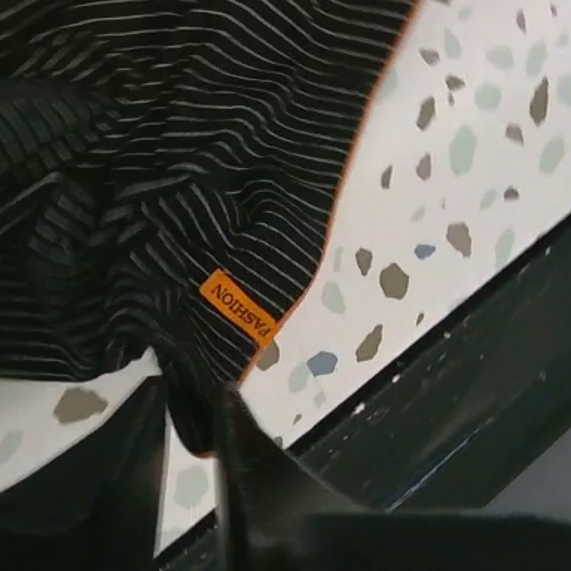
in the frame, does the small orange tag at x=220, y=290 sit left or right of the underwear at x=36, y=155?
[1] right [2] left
1
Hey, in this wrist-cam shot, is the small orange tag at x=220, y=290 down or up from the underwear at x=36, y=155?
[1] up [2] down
2
